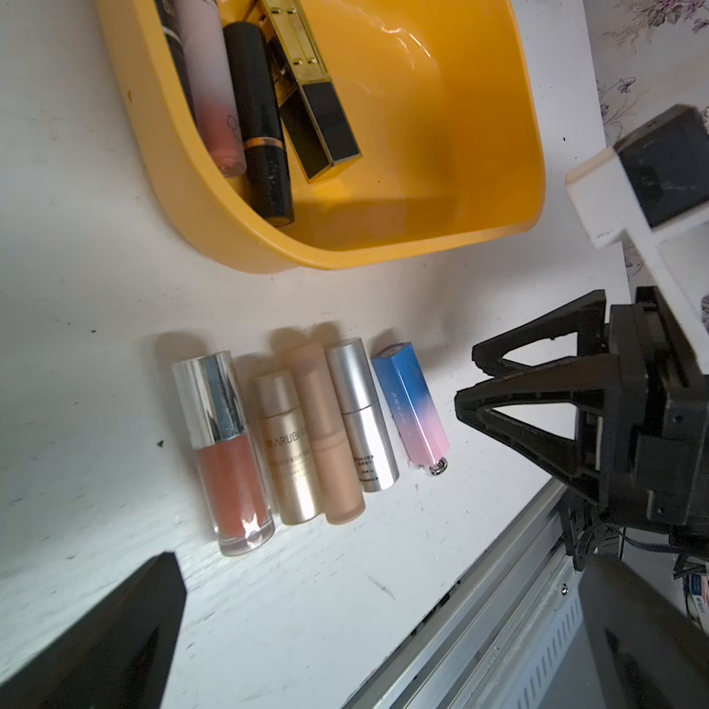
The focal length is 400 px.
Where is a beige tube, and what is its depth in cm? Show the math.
Position in the image: (341, 496)
Edge pixels: (301, 346), (347, 521)
Size in pixels = sqrt((347 - 301)^2 + (521 - 346)^2) = 181 px
True size ≈ 8.2 cm
Depth = focal length * true size / size in pixels = 400 * 8.2 / 181 = 18.1 cm
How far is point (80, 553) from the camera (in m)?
0.136
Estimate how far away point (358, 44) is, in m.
0.247
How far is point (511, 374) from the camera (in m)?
0.195
